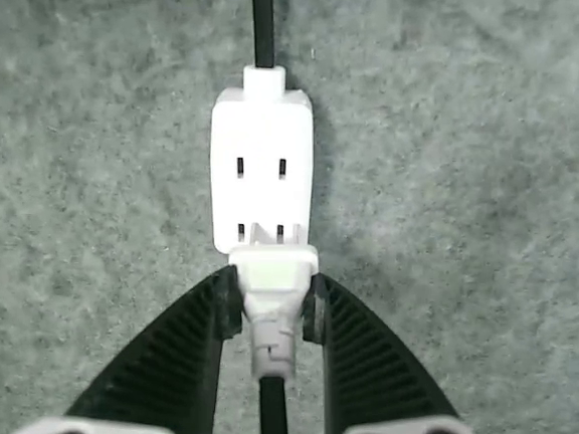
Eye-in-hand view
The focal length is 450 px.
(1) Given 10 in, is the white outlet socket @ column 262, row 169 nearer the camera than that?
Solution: yep
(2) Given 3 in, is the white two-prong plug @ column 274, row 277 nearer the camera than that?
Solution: nope
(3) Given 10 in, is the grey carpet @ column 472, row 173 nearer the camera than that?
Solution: yep
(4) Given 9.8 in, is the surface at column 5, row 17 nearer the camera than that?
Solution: yep
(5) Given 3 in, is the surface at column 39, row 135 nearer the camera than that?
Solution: nope
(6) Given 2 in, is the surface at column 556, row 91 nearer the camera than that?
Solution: nope
